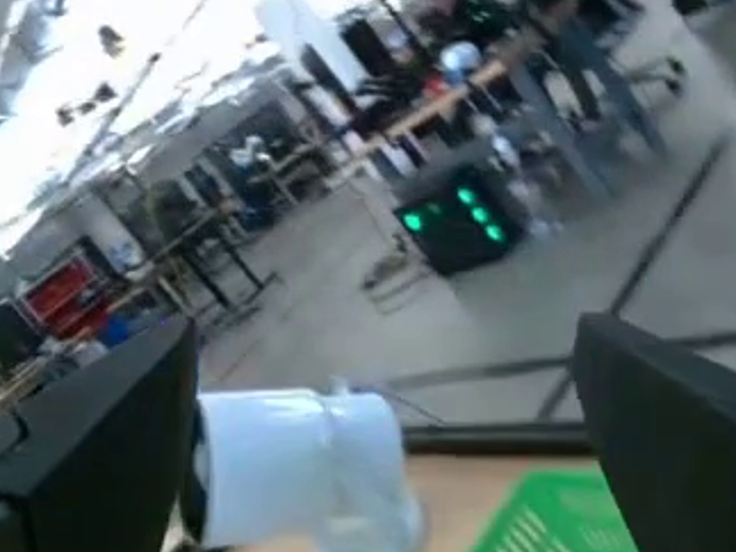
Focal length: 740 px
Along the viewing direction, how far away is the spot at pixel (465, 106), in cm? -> 363.2 cm.
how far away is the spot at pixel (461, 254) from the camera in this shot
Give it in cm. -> 379.6 cm.
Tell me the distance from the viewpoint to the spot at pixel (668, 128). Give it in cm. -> 377.3 cm.
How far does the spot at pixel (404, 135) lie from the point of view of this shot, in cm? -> 398.0 cm.
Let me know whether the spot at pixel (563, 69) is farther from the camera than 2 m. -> Yes.
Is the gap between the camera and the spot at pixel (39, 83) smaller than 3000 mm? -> No.
